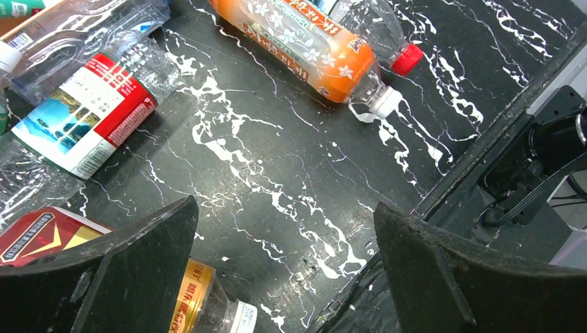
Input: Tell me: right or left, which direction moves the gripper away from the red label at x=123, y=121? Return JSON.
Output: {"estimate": "right"}
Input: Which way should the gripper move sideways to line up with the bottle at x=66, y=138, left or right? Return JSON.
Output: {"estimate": "left"}
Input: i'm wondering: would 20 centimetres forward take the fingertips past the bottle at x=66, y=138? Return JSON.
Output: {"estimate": true}
